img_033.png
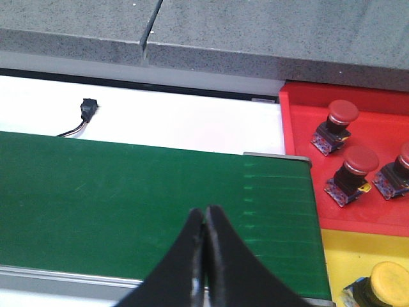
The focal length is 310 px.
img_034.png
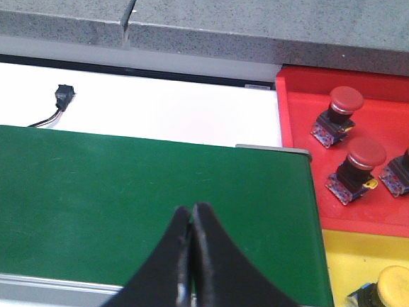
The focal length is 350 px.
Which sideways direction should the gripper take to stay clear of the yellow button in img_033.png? left
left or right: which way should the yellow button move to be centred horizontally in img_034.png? left
